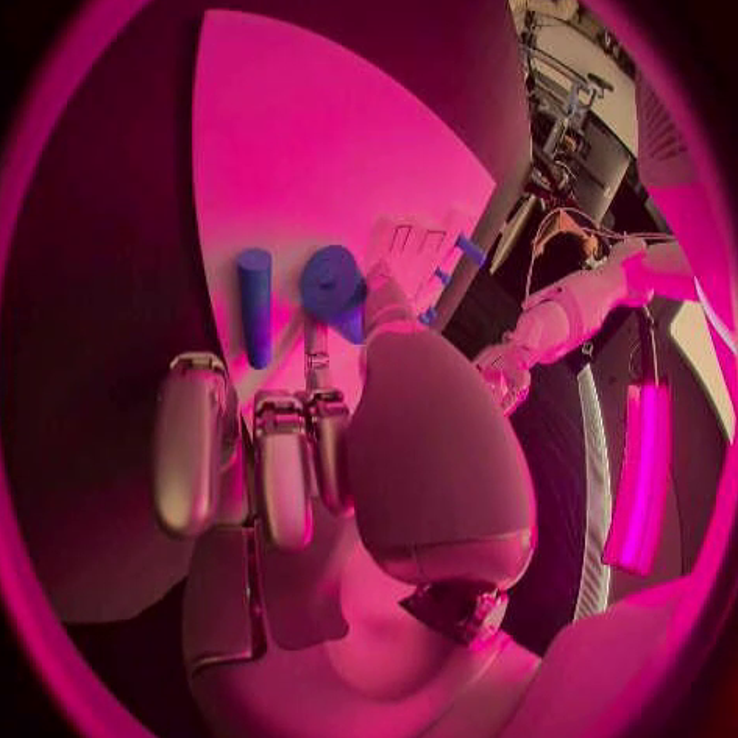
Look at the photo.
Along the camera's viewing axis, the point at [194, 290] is 2.6 in out.
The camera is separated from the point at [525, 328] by 12.9 in.
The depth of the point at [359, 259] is 5.5 in.
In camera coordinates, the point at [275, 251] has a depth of 3.4 in.
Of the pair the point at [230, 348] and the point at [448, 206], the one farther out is the point at [448, 206].
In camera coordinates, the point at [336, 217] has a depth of 4.0 in.
